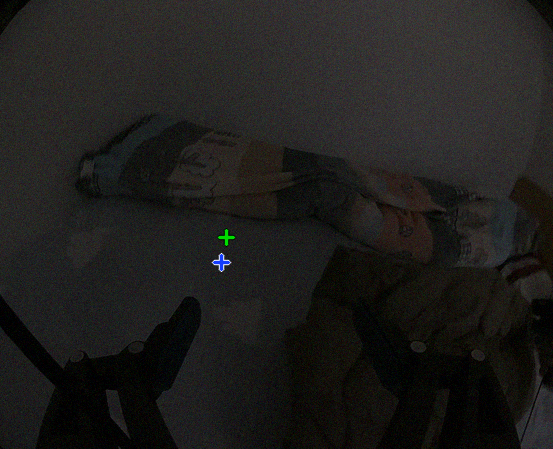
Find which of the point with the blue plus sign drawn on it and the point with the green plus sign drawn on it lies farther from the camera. the point with the green plus sign drawn on it
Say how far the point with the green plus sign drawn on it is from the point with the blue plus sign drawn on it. 8.0 cm
